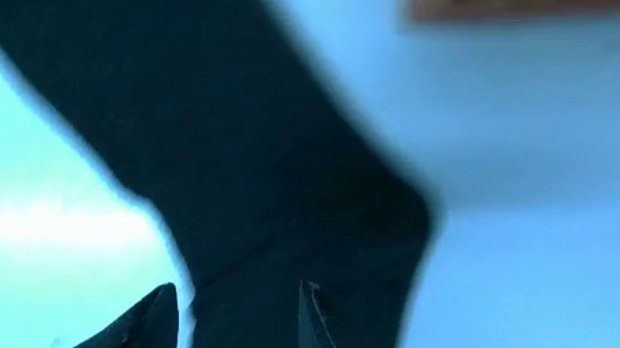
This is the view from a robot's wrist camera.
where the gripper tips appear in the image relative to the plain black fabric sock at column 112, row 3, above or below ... below
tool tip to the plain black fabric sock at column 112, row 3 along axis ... 114 mm
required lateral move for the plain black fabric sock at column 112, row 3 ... left
